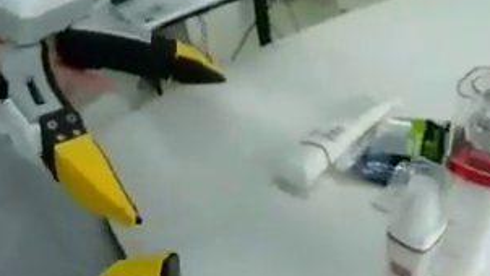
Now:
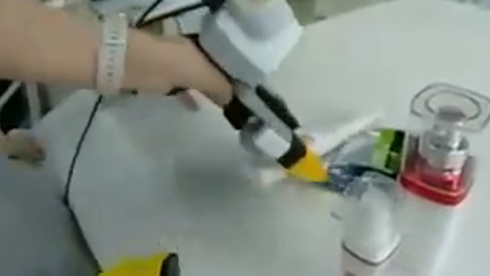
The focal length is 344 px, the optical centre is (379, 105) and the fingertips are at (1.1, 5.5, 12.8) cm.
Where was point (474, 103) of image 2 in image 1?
out of view
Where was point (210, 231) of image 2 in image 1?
[246, 226]
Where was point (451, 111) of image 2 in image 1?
out of view
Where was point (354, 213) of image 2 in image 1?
[399, 200]
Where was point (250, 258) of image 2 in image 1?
[289, 251]
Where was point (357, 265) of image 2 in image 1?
[403, 253]
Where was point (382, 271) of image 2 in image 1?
[428, 259]
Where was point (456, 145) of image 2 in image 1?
out of view
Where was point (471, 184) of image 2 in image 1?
out of view
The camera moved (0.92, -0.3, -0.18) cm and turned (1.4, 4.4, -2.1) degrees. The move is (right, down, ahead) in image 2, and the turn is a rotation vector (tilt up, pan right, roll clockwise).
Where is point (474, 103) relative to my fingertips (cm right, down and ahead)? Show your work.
In image 1: out of view, so can't triangulate
Depth by eye ≈ 16.5 cm
Right of the camera = (x − centre x) × depth ÷ focal length = (474 − 379) × 16.5 ÷ 344 = 4.6 cm
Down from the camera = (y − centre y) × depth ÷ focal length = (103 − 105) × 16.5 ÷ 344 = -0.1 cm
Offset = (right, down, depth) − fingertips = (4.6, -0.1, 16.5) − (1.1, 5.5, 12.8) = (3.5, -5.6, 3.7) cm
Is that point where the fingertips would close? no
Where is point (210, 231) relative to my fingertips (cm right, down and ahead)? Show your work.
In image 1: (246, 226)
Lens distortion: too large to triangulate
Depth by eye ≈ 27.1 cm
Right of the camera ≈ -15.3 cm
Down from the camera ≈ 11.5 cm
Offset = (right, down, depth) − fingertips = (-15.3, 11.5, 27.1) − (1.1, 5.5, 12.8) = (-16.4, 6.0, 14.3) cm
Is that point where the fingertips would close? no
